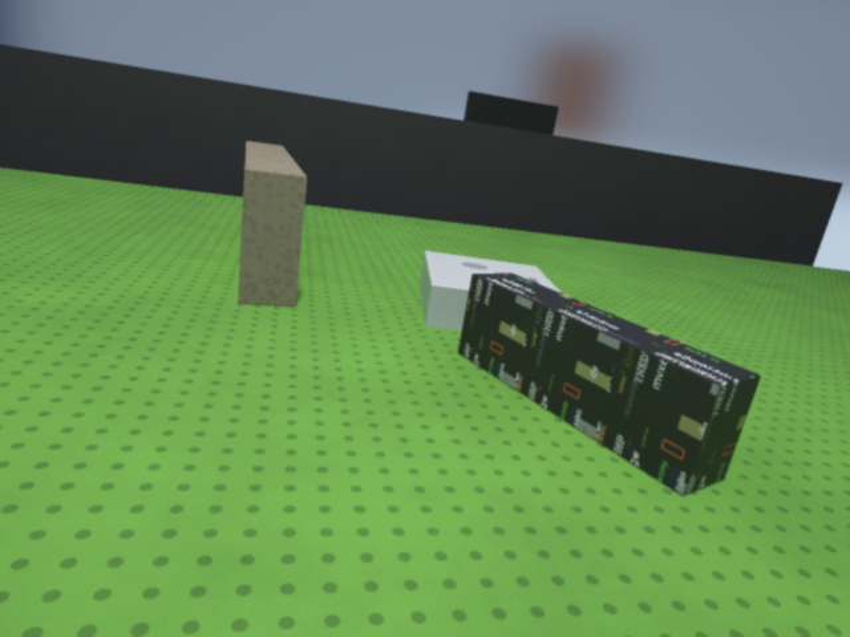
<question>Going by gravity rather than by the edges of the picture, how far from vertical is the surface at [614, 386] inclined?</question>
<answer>0°</answer>
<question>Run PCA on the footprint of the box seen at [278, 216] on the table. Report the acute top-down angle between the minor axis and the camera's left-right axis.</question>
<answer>19°</answer>
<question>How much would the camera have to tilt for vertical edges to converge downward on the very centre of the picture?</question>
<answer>72°</answer>
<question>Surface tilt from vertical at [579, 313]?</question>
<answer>88°</answer>
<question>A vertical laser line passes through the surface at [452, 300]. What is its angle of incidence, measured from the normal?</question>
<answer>90°</answer>
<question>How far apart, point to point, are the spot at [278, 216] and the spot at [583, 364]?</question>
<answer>0.192 m</answer>
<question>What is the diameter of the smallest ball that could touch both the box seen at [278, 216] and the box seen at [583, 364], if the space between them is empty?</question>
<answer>0.106 m</answer>
